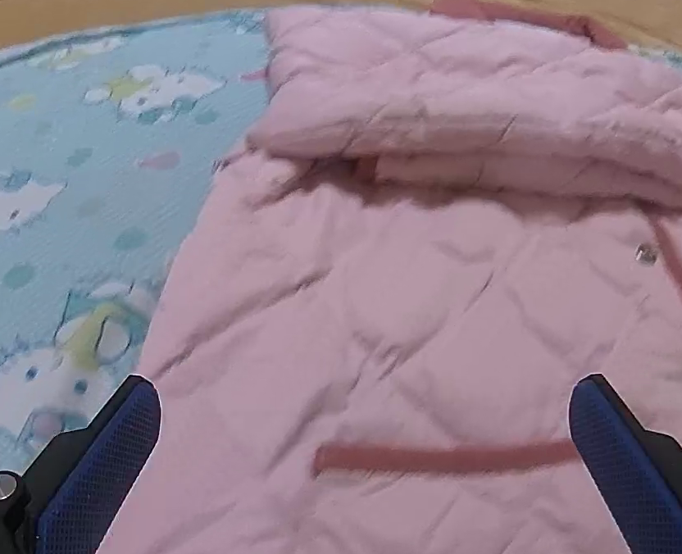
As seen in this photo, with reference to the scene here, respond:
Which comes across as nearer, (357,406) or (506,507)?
(506,507)

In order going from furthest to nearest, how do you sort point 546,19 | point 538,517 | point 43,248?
point 546,19 > point 43,248 > point 538,517

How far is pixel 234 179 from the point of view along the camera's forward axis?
29.6 cm

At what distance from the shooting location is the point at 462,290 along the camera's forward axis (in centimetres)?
24.6

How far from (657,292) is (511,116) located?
13.5 centimetres

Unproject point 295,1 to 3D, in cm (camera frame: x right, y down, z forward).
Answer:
(-5.7, -32.8, 53.9)

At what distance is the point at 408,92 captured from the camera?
291 mm

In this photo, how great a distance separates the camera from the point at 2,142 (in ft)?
1.17

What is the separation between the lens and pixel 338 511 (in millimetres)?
171

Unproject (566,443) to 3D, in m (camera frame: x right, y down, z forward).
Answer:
(0.091, 0.069, 0.184)

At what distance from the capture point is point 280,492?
176mm

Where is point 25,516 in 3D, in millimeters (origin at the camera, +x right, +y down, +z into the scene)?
(-51, 39, 63)

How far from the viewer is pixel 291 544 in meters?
0.16

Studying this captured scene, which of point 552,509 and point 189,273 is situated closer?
point 552,509

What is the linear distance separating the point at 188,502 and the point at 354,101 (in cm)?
23.0

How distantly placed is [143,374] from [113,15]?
1.708 feet

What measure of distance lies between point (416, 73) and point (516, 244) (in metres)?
0.14

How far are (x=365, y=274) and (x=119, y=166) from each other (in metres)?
0.21

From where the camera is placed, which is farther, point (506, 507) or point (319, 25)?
point (319, 25)

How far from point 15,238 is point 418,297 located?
263 millimetres

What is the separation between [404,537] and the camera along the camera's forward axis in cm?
16.4

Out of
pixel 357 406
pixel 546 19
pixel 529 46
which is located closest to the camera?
pixel 357 406

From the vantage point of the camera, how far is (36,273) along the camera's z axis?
271mm
